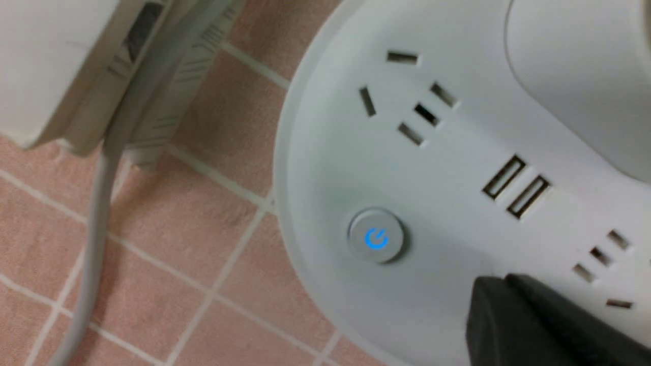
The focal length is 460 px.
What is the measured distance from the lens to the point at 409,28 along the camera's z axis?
12.3cm

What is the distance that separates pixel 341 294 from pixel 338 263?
0.01m

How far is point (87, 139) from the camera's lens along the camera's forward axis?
0.462ft

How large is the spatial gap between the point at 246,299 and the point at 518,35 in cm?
12.6

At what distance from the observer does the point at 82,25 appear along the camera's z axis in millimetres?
117

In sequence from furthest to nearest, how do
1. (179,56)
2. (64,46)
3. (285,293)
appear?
(285,293) > (179,56) > (64,46)

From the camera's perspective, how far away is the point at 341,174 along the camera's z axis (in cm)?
13.4

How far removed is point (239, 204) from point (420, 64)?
0.08 meters

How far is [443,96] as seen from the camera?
0.13 meters

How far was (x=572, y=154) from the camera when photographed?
0.13m

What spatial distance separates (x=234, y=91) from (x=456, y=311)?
0.10 meters

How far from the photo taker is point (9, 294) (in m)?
0.18

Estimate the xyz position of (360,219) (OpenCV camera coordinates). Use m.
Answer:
(0.010, 0.009, 0.134)

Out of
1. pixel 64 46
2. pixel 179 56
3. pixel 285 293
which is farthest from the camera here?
pixel 285 293

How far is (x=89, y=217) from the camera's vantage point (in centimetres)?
16.3

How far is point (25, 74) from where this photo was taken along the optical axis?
4.73 inches

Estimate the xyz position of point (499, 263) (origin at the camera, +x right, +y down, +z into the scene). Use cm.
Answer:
(5.2, 2.2, 13.7)

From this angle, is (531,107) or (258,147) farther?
(258,147)

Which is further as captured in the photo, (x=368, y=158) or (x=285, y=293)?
(x=285, y=293)

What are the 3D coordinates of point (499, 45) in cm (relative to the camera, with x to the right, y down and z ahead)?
(4.6, -3.8, 12.3)

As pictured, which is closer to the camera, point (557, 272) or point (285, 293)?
point (557, 272)

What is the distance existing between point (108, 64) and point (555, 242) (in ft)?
0.45
